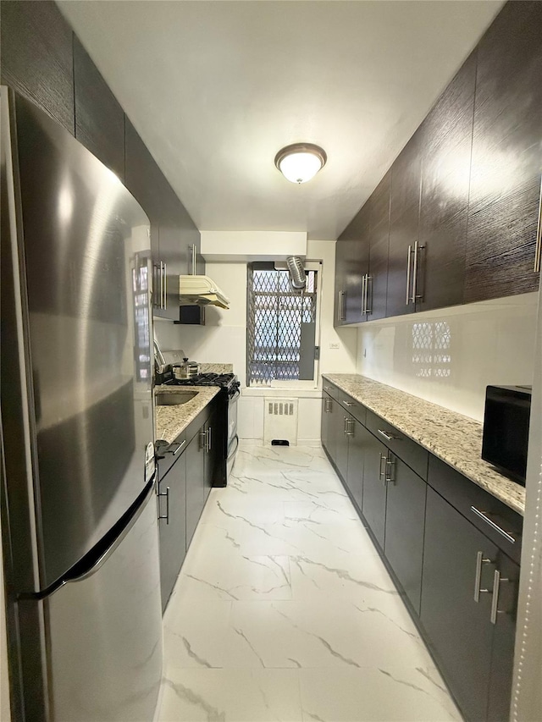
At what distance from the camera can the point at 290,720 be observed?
39.6 inches

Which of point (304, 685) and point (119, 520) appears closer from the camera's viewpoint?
point (119, 520)

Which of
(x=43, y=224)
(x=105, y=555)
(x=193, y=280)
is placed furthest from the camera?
(x=193, y=280)

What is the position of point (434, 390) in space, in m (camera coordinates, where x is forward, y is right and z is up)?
(2.01, 1.11, -0.20)

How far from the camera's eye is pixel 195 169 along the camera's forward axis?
6.57ft

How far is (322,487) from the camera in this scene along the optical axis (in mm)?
2604

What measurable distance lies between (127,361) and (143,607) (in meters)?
0.73

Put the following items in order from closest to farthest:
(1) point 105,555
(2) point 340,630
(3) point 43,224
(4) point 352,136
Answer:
(3) point 43,224
(1) point 105,555
(2) point 340,630
(4) point 352,136

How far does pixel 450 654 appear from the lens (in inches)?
40.7

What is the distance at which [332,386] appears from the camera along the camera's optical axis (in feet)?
10.1

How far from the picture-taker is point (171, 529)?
136cm

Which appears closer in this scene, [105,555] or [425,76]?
[105,555]

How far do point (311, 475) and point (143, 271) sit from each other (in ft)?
8.22

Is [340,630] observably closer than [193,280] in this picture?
Yes

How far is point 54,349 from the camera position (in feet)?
1.86

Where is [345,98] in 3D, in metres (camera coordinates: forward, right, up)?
(1.37, 0.35, 1.22)

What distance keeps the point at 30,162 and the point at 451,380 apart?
2075 mm

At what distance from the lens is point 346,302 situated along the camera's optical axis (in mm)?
3023

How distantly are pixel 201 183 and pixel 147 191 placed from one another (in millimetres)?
565

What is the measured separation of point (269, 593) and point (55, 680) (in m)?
1.15

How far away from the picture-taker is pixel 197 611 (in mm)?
1396

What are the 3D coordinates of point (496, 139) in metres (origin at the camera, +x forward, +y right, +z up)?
(1.02, 0.78, 0.77)

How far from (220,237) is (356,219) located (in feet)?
4.75
